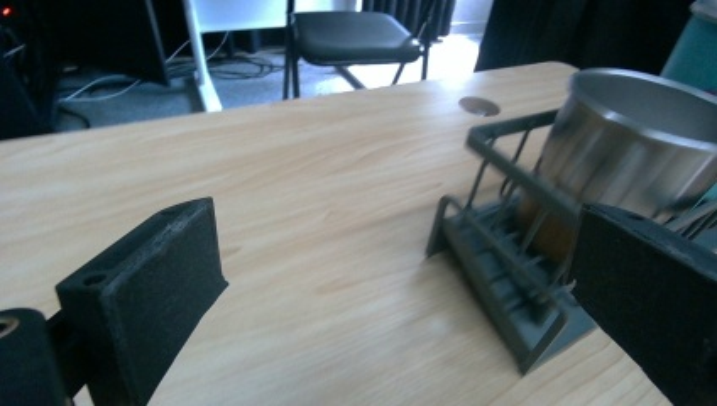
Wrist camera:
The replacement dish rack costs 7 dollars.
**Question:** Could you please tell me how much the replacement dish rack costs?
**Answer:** 7 dollars

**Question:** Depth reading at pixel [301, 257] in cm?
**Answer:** About 24.9 centimeters.

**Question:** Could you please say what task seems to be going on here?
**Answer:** A gripper seems to be handling or approaching items at a dish rack on a table.

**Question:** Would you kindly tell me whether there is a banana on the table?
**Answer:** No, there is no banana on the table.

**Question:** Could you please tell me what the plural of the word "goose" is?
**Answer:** The plural of "goose" is "geese".

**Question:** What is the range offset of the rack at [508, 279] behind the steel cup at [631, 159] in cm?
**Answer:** About 6.4 centimeters.

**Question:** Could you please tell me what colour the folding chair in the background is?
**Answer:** Black

